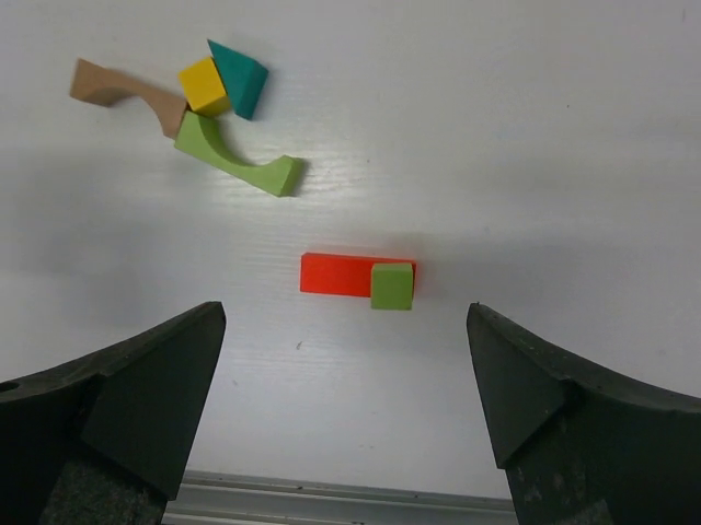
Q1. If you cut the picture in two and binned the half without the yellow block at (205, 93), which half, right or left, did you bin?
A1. right

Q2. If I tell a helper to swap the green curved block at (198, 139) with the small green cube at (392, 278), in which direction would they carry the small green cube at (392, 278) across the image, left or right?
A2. left

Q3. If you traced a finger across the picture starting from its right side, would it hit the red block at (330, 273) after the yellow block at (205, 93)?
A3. no

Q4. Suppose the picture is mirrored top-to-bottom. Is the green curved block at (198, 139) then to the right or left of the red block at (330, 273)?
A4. left

